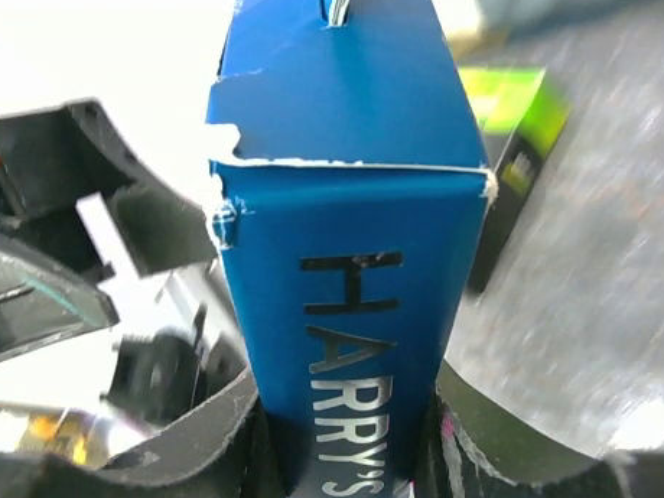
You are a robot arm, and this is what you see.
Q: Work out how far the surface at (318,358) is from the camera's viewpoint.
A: Its depth is about 0.084 m.
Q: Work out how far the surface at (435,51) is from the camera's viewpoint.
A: Its depth is about 0.080 m.
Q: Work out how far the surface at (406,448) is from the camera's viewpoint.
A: Its depth is about 0.108 m.
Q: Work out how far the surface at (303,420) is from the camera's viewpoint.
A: Its depth is about 0.097 m.
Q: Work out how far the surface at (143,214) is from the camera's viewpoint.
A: Its depth is about 0.299 m.
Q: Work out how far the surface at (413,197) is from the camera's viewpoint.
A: Its depth is about 0.063 m.
